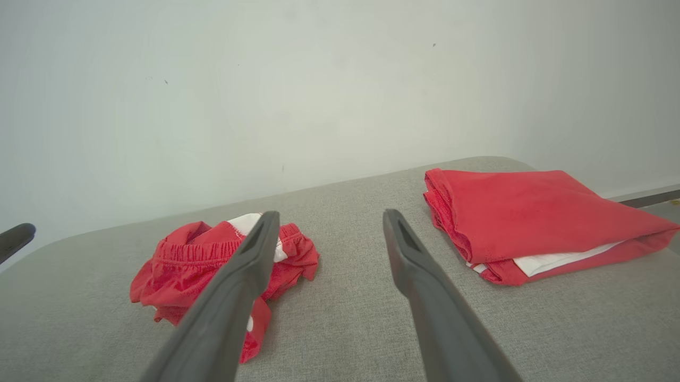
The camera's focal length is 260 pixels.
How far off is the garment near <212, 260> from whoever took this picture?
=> Around 21.7 centimeters
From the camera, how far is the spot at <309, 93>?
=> Around 57.1 centimeters
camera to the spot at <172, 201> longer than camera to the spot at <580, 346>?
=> Yes
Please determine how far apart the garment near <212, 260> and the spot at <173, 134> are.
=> Around 52.9 centimeters
